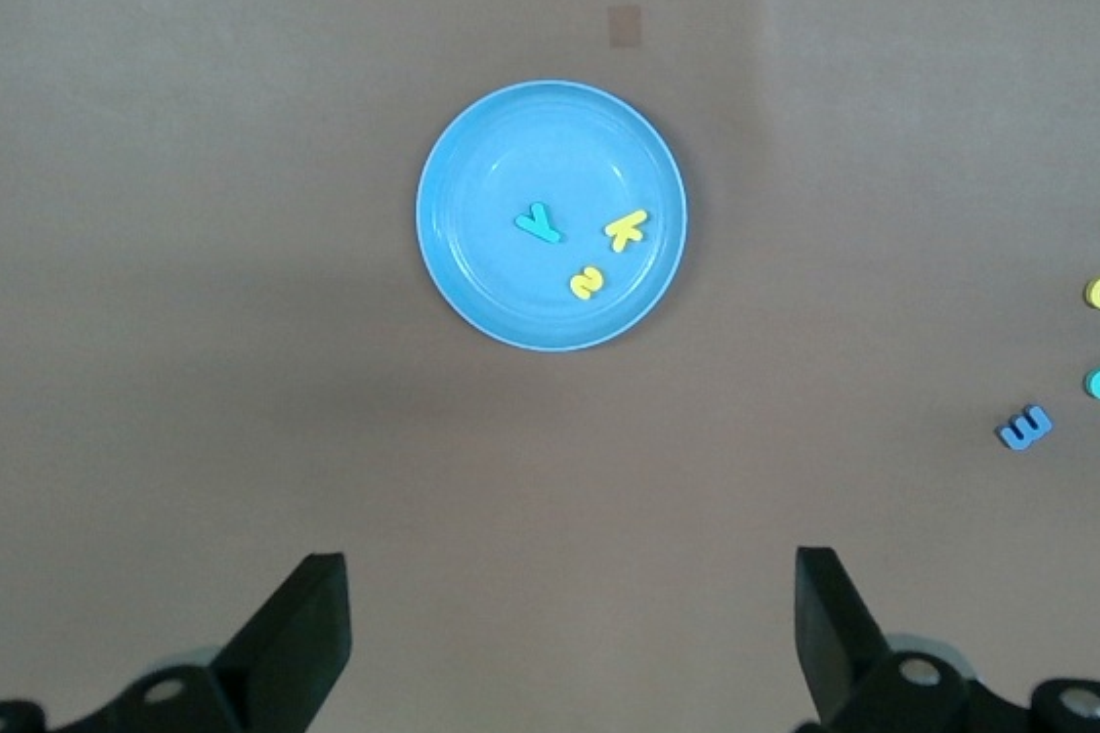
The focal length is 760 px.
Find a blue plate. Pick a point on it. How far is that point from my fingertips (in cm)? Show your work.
Where the fingertips would meet: at (575, 564), depth ≈ 16.4 cm
Blue plate: at (550, 190), depth ≈ 56.7 cm
Forward = object depth - fingertip depth = 56.7 - 16.4 = 40.3 cm
Right of the fingertips ≈ -4.5 cm
Down from the fingertips ≈ -12.8 cm
Total distance = √(forward² + right² + down²) = √(40.3² + (-4.5)² + (-12.8)²) = 42.5 cm
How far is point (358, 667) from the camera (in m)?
0.638
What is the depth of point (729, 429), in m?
0.603
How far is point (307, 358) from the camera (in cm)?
59.6
